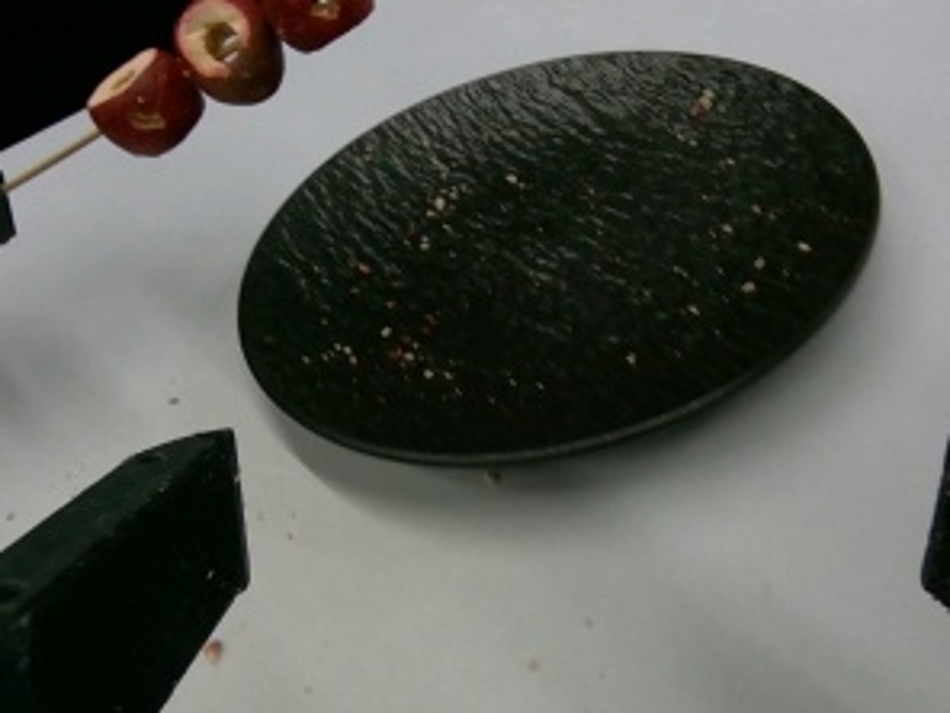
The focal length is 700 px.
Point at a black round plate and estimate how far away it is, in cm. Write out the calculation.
Pixel: (569, 248)
Opposite edges: (247, 360), (868, 153)
Size in pixels = √((868 - 247)² + (360 - 153)²) = 655 px
Real size ≈ 20.0 cm
Distance = focal length × real size / size in pixels = 700 × 20.0 / 655 = 21.4 cm
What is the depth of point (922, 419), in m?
0.17
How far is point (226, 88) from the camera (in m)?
0.20
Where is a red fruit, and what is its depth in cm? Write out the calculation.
Pixel: (142, 104)
Opposite edges: (112, 141), (184, 68)
Size in pixels = √((184 - 112)² + (141 - 68)²) = 103 px
Real size ≈ 3.1 cm
Distance = focal length × real size / size in pixels = 700 × 3.1 / 103 = 21.1 cm
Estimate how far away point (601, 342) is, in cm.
20.1
